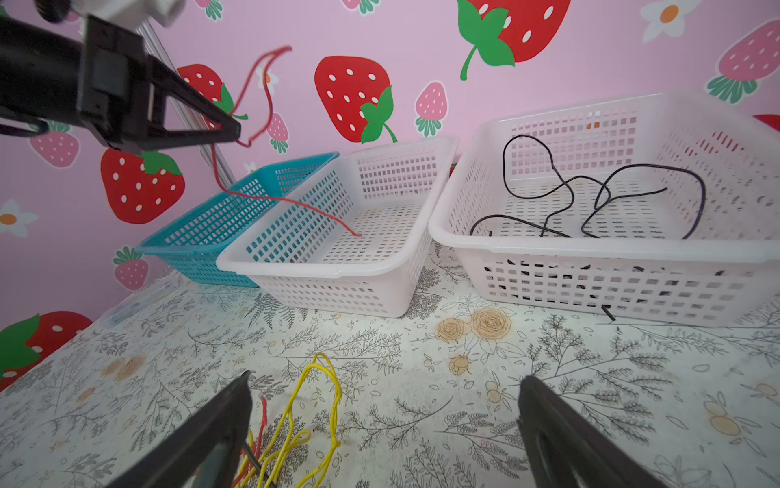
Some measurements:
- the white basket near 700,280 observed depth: 185 mm
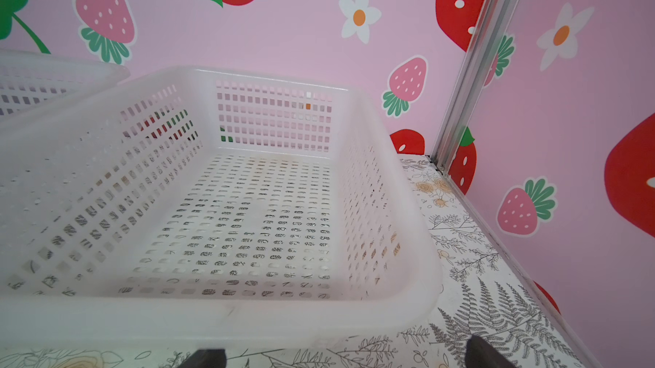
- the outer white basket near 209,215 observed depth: 267 mm
